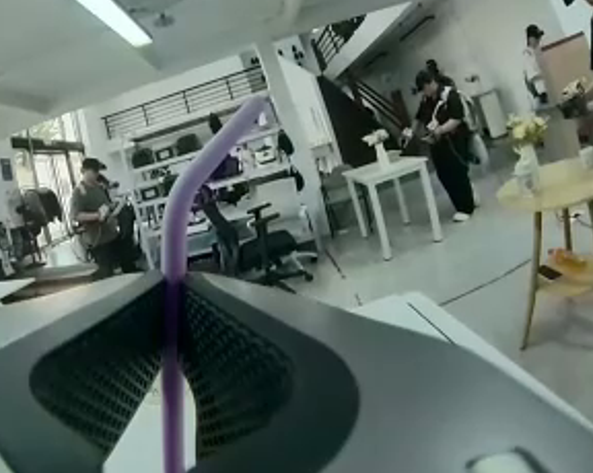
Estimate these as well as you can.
What's the spatial distance between the spot at column 77, row 11 and the spot at column 1, row 79?
1. 1.41 metres
2. 2.27 metres
3. 0.88 metres
4. 3.65 metres
1.

What's the spatial distance between the spot at column 369, row 241 and the spot at column 5, row 9?
1. 2.07 metres
2. 3.98 metres
3. 7.67 metres
4. 14.78 metres
2.

Okay, the spot at column 116, row 81 versus the spot at column 77, row 11: which one's closer to the camera?
1. the spot at column 116, row 81
2. the spot at column 77, row 11
2.

Tell me how far into the scene the spot at column 1, row 79 sits, measured from the camera.
1. 0.52 metres
2. 0.26 metres
3. 1.02 metres
4. 2.02 metres
4.

